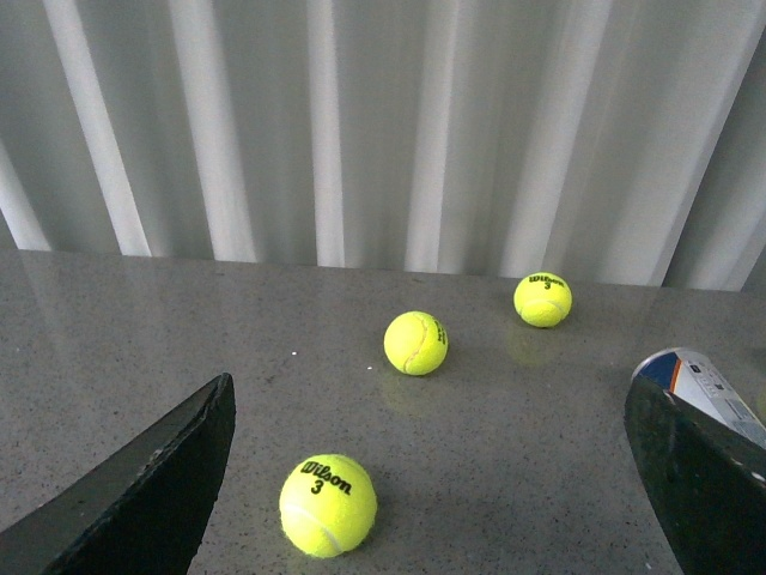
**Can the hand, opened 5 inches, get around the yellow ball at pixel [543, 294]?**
yes

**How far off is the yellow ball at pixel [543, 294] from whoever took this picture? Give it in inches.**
22.6 inches

